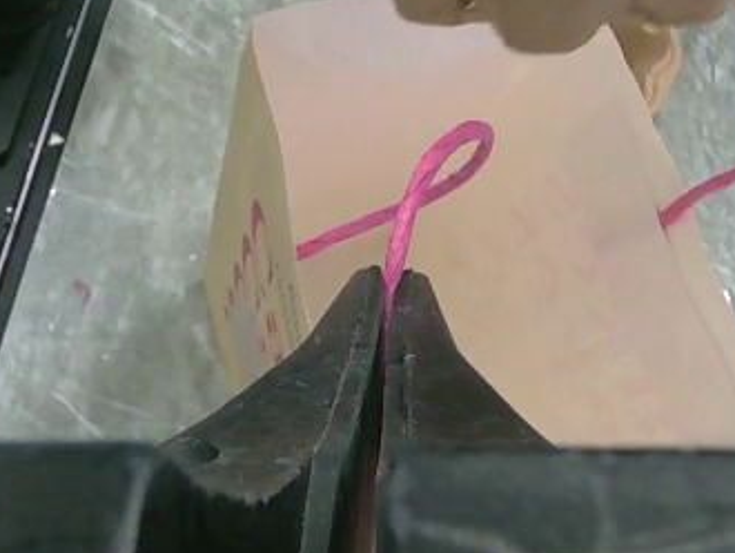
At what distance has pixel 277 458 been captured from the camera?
75 mm

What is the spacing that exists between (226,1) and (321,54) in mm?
323

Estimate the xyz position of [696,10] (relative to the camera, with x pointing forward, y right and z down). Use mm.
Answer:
(183, 72, -58)

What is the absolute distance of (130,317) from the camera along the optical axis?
471 millimetres

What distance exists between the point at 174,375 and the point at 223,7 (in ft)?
0.755

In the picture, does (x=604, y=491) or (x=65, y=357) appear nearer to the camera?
(x=604, y=491)

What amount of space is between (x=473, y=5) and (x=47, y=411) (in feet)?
1.119

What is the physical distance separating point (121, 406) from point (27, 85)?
0.597 ft

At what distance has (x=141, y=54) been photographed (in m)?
0.516

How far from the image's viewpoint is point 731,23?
0.671 m

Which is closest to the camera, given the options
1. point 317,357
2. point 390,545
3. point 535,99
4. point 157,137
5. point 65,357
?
point 390,545

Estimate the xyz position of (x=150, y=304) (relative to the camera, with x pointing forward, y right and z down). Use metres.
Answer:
(0.476, -0.115, 0.014)

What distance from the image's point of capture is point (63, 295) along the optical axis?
0.465 metres

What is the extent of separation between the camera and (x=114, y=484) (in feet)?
0.114

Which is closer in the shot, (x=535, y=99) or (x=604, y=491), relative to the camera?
(x=604, y=491)

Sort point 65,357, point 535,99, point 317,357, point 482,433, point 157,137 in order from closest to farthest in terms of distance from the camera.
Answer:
point 482,433, point 317,357, point 535,99, point 65,357, point 157,137

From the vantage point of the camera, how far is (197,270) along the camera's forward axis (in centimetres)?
48.8

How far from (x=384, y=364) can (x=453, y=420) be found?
0.022 meters

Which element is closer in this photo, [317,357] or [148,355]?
[317,357]

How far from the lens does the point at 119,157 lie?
1.620 ft

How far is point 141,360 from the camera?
0.467m

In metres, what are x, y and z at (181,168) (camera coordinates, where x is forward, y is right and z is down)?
(0.503, -0.106, -0.062)
